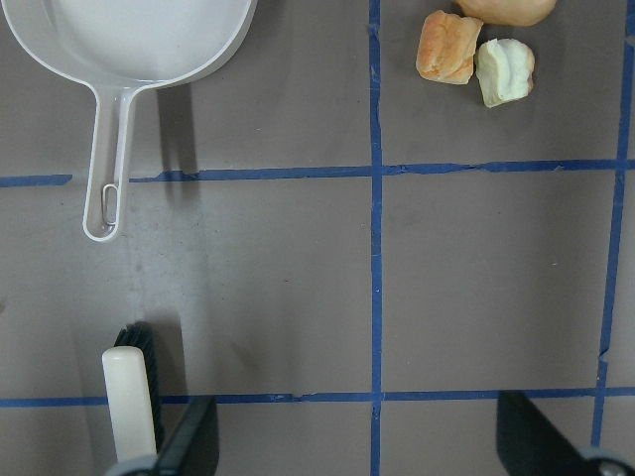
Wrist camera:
up/down move to align with the stiff white plastic dustpan at pixel (122, 49) (tool frame) (mm): up by 205
the stiff white plastic dustpan at pixel (122, 49) left or right of hand: left
jaw tips to the stiff white plastic dustpan at pixel (122, 49) forward along the tool axis (mm): 300
